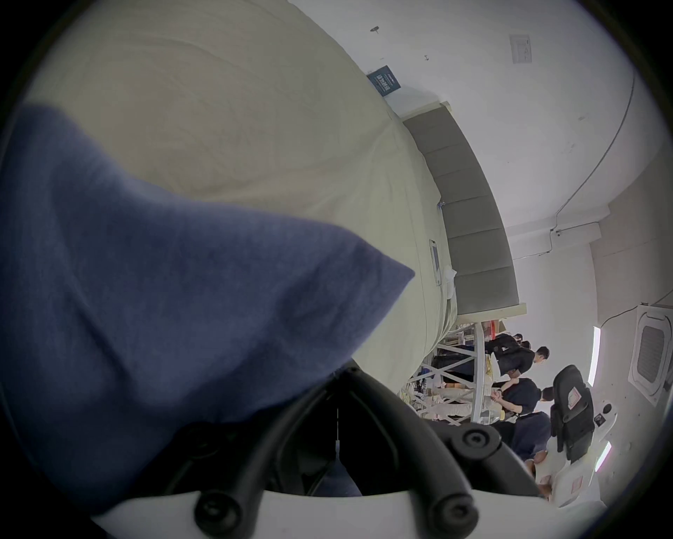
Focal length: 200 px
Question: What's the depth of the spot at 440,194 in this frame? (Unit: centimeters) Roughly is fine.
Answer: Roughly 79 cm from the viewpoint.

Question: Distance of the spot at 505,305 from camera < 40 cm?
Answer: No.

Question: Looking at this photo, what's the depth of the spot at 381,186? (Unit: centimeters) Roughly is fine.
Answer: The depth is 29 cm.

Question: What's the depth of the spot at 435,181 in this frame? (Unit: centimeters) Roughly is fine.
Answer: It's 81 cm away.

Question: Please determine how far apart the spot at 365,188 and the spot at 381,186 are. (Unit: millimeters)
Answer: Approximately 60 mm.

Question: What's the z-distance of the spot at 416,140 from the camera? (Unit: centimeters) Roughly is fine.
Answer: 86 cm.

